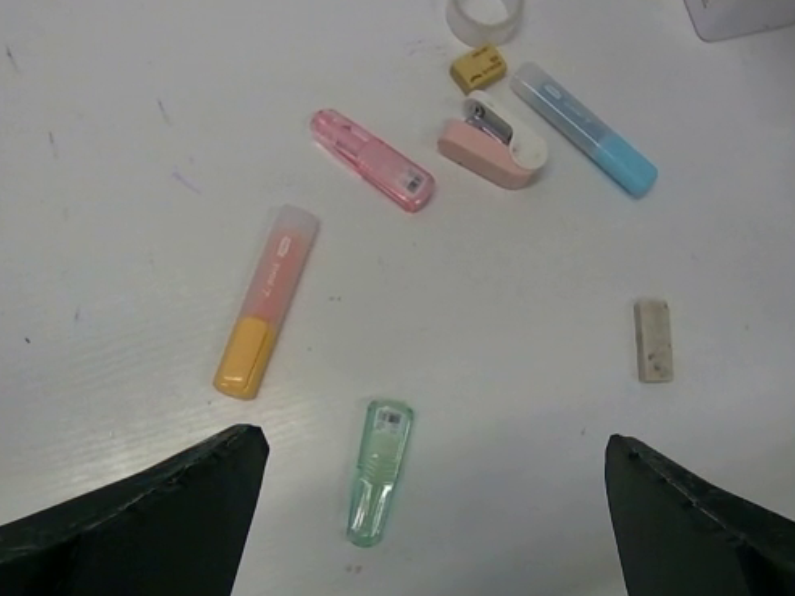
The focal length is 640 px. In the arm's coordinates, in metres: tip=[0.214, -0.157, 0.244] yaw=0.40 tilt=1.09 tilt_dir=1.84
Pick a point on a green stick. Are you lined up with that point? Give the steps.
Green stick: at (379, 493)
Where the gripper would land if lowered straight down: (356, 474)
Error right in the image ≈ 0.014 m
Error up in the image ≈ -0.011 m
Image right, in the arm's axes = (cos(yaw), sin(yaw)) = (cos(0.40), sin(0.40)) = (0.921, 0.389)
Image up, in the arm's axes = (-sin(yaw), cos(yaw)) = (-0.389, 0.921)
Move = error right × image right + error up × image up = 0.014 × (0.921, 0.389) + (-0.011) × (-0.389, 0.921) = (0.017, -0.005) m
Target = tip + move = (0.214, -0.157) + (0.017, -0.005) = (0.231, -0.162) m
Distance to move = √(0.017² + (-0.005)²) = 0.018 m
Lined up (within 0.02 m)? 0.018 < 0.02, so yes
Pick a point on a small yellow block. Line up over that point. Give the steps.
Small yellow block: at (479, 66)
Where the gripper would land if lowered straight down: (356, 474)
Error right in the image ≈ 0.070 m
Error up in the image ≈ 0.265 m
Image right, in the arm's axes = (cos(yaw), sin(yaw)) = (cos(0.40), sin(0.40)) = (0.921, 0.389)
Image up, in the arm's axes = (-sin(yaw), cos(yaw)) = (-0.389, 0.921)
Move = error right × image right + error up × image up = 0.070 × (0.921, 0.389) + 0.265 × (-0.389, 0.921) = (-0.039, 0.271) m
Target = tip + move = (0.214, -0.157) + (-0.039, 0.271) = (0.175, 0.114) m
Distance to move = √((-0.039)² + 0.271²) = 0.274 m
Lined up before the move (within 0.02 m)? 0.274 ≥ 0.02, so no
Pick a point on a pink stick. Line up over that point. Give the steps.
Pink stick: at (371, 160)
Where the gripper would land if lowered straight down: (356, 474)
Error right in the image ≈ 0.001 m
Error up in the image ≈ 0.191 m
Image right, in the arm's axes = (cos(yaw), sin(yaw)) = (cos(0.40), sin(0.40)) = (0.921, 0.389)
Image up, in the arm's axes = (-sin(yaw), cos(yaw)) = (-0.389, 0.921)
Move = error right × image right + error up × image up = 0.001 × (0.921, 0.389) + 0.191 × (-0.389, 0.921) = (-0.073, 0.176) m
Target = tip + move = (0.214, -0.157) + (-0.073, 0.176) = (0.141, 0.019) m
Distance to move = √((-0.073)² + 0.176²) = 0.191 m
Lined up before the move (within 0.02 m)? 0.191 ≥ 0.02, so no
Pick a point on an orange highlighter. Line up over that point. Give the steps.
Orange highlighter: at (266, 300)
Where the gripper would land if lowered straight down: (356, 474)
Error right in the image ≈ -0.055 m
Error up in the image ≈ 0.097 m
Image right, in the arm's axes = (cos(yaw), sin(yaw)) = (cos(0.40), sin(0.40)) = (0.921, 0.389)
Image up, in the arm's axes = (-sin(yaw), cos(yaw)) = (-0.389, 0.921)
Move = error right × image right + error up × image up = -0.055 × (0.921, 0.389) + 0.097 × (-0.389, 0.921) = (-0.088, 0.068) m
Target = tip + move = (0.214, -0.157) + (-0.088, 0.068) = (0.126, -0.089) m
Distance to move = √((-0.088)² + 0.068²) = 0.111 m
Lined up before the move (within 0.02 m)? 0.111 ≥ 0.02, so no
